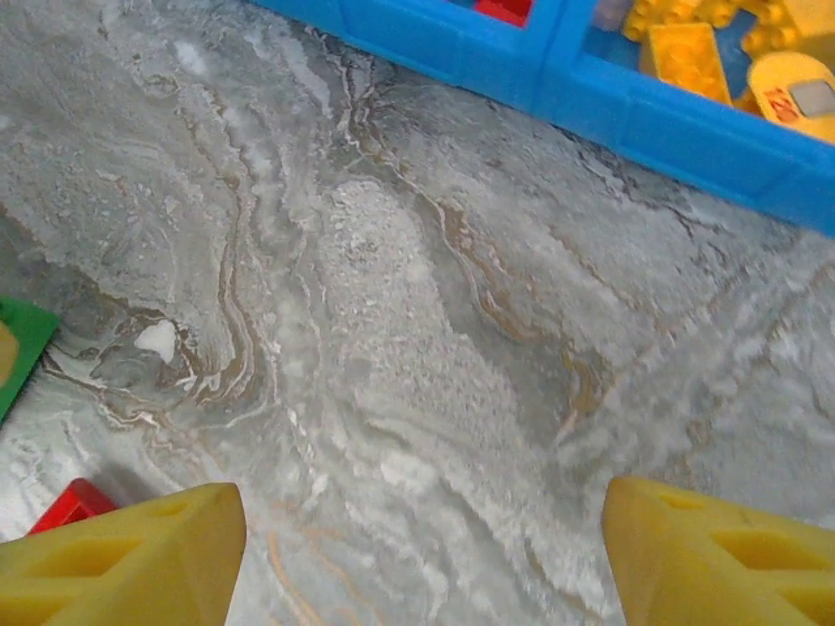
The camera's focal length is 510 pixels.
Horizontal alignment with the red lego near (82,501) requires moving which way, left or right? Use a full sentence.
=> The lateral correction needed for the red lego near (82,501) is to the left.
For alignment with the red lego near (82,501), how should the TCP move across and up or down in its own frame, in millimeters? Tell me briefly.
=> Move 132 mm left and 79 mm down.
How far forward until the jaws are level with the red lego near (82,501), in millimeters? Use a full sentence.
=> For the fingertips to be even with the red lego near (82,501), the arm must advance 78 mm.
